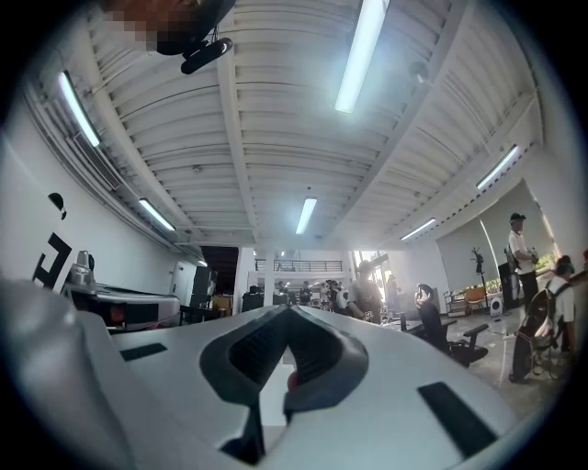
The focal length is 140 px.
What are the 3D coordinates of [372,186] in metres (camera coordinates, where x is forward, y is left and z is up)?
(1.845, -1.240, 0.765)

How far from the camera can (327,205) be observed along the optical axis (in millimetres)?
2600

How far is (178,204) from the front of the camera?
2.369m

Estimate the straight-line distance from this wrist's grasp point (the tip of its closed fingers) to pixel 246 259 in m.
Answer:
4.691

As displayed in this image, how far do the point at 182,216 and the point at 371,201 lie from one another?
4.006 m

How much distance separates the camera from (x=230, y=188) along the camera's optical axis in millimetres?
2150

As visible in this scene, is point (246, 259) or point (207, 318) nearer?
point (207, 318)

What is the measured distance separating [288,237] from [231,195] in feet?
6.708

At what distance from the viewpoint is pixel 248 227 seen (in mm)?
3022

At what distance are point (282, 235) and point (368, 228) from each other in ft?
7.797

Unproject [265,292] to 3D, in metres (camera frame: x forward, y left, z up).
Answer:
(3.330, 0.622, -1.396)

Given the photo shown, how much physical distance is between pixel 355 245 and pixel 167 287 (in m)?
6.430

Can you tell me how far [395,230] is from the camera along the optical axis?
10.819ft

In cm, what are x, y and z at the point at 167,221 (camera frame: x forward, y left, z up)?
(236.2, 261.6, 33.3)

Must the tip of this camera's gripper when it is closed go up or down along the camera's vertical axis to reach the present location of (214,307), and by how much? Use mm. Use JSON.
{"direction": "down", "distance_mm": 1669}

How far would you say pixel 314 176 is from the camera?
1.976 metres

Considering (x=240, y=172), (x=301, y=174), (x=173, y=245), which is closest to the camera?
(x=240, y=172)

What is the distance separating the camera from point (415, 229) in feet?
9.090

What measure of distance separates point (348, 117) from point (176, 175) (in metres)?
2.559

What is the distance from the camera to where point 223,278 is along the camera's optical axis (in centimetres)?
437.2

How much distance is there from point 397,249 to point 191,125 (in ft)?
19.819

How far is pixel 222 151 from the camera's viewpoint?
1528 millimetres

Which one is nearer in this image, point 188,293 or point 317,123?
point 317,123

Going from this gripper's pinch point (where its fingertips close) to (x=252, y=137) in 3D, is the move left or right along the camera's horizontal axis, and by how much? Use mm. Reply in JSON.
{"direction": "left", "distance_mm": 449}

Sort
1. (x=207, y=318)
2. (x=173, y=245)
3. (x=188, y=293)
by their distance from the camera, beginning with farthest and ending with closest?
(x=188, y=293) > (x=173, y=245) > (x=207, y=318)

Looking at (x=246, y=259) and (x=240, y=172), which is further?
(x=246, y=259)

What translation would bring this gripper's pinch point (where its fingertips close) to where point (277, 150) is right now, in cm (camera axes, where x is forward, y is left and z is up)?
(147.3, 15.4, 116.1)
